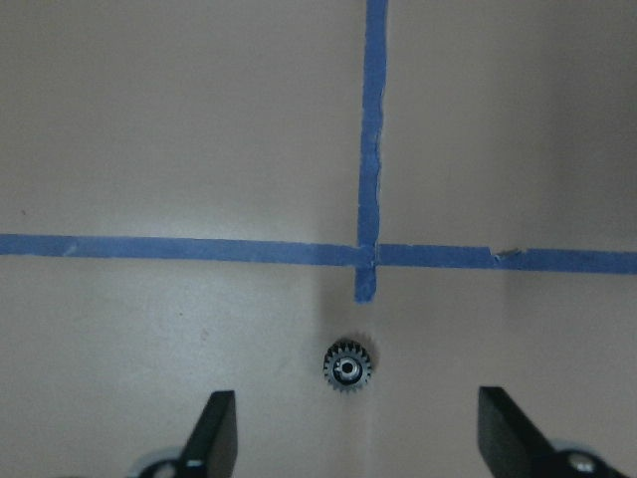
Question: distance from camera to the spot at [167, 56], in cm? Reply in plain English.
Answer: The estimated depth of the spot at [167, 56] from the camera is 21.0 cm.

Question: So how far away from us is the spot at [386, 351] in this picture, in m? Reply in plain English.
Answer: The camera sees the spot at [386, 351] at a depth of 0.215 m.

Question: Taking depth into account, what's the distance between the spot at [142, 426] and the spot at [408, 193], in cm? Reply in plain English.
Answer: The direct distance between the spot at [142, 426] and the spot at [408, 193] works out to 16.9 cm.

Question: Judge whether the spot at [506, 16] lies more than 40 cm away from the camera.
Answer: no

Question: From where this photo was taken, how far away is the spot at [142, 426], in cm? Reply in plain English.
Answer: The depth of the spot at [142, 426] is 22.4 cm.

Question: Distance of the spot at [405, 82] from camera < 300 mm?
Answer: yes

